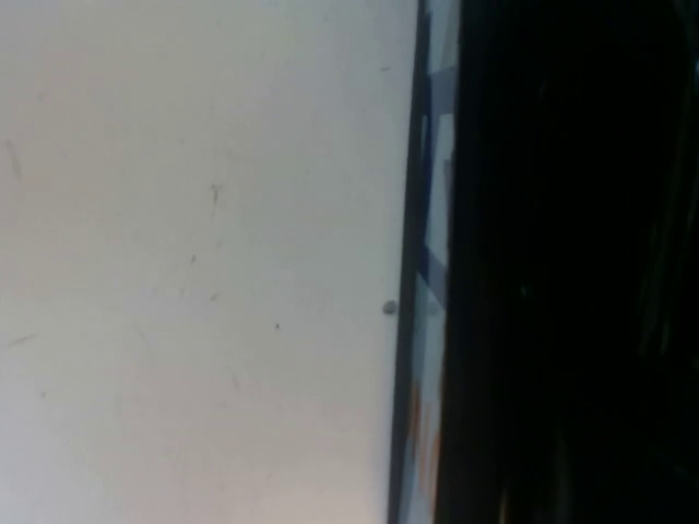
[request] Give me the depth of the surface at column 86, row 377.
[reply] Along the camera's viewing axis, the surface at column 86, row 377 is 151 mm out.
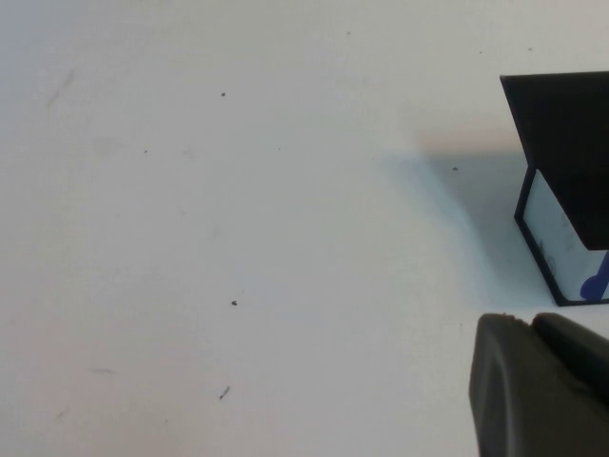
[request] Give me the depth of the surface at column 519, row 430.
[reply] Along the camera's viewing axis, the surface at column 519, row 430 is 73 mm out.
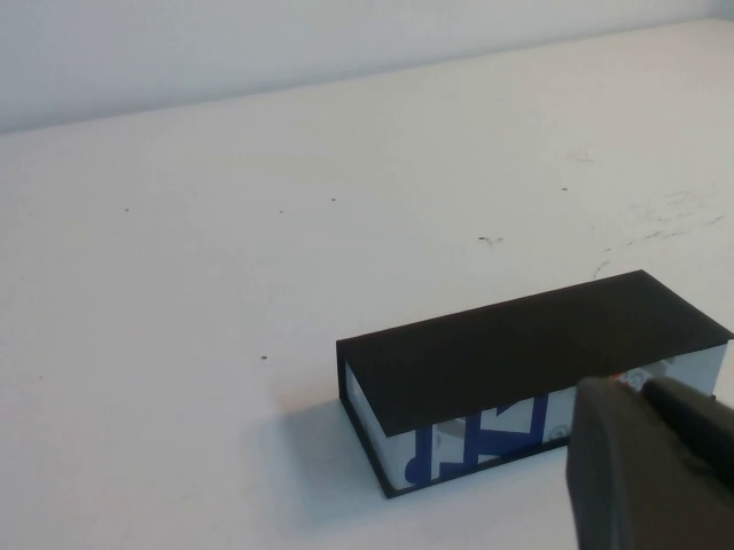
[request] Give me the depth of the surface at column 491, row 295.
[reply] Along the camera's viewing axis, the surface at column 491, row 295 is 413 mm out.
